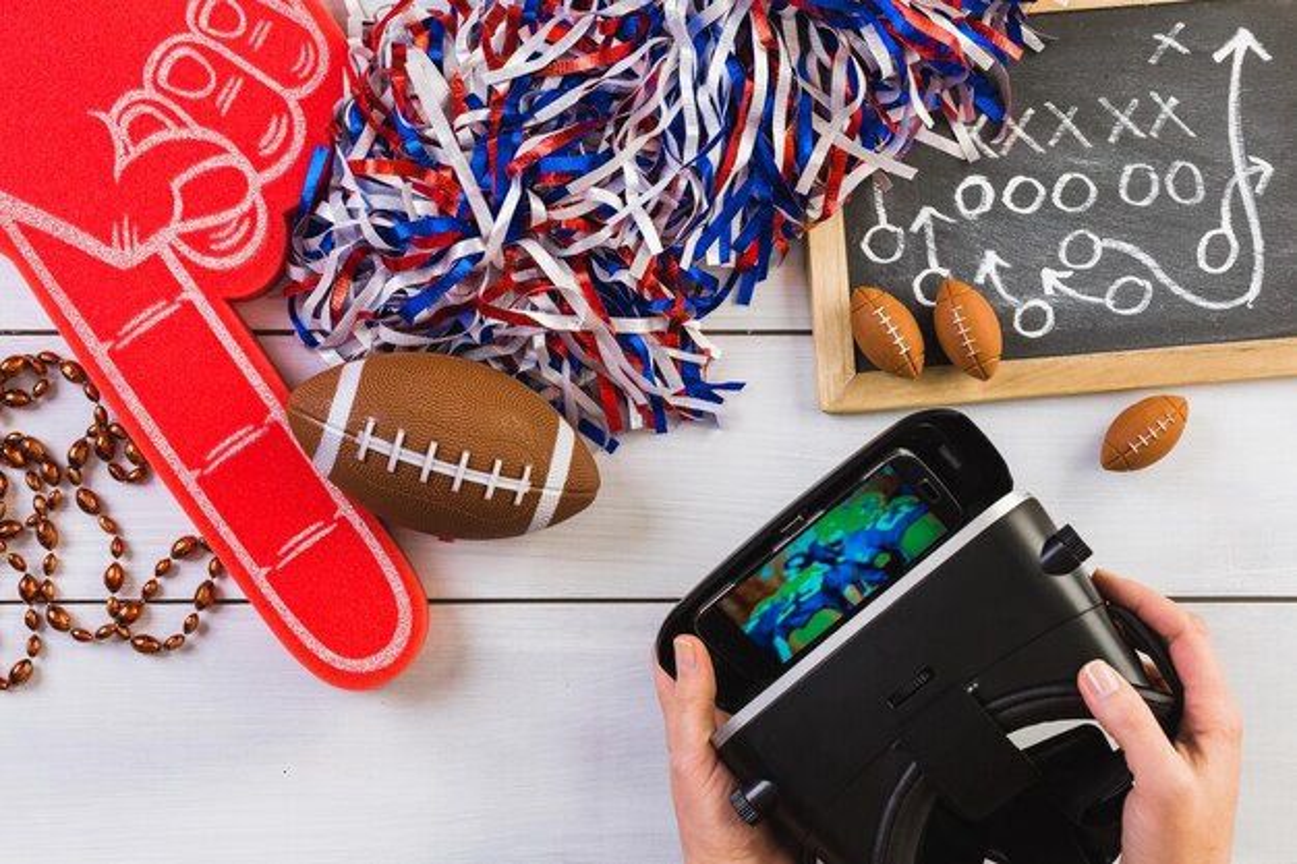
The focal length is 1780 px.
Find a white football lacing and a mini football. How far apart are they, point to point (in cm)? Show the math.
White football lacing: at (440, 467), depth ~ 90.3 cm
Mini football: at (442, 444), depth ~ 90.3 cm
Gap in the image plane ~ 1.2 cm
Depth gap = 90.3 - 90.3 = 0.0 cm
Total distance = sqrt(gap in the image plane**2 + depth gap**2) = sqrt(1.2**2 + 0.0**2) = 1.2 cm
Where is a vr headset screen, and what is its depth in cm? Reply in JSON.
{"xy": [836, 564], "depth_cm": 90.9}
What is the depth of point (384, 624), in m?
0.973
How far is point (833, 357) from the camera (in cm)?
97.9
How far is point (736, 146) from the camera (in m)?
0.942
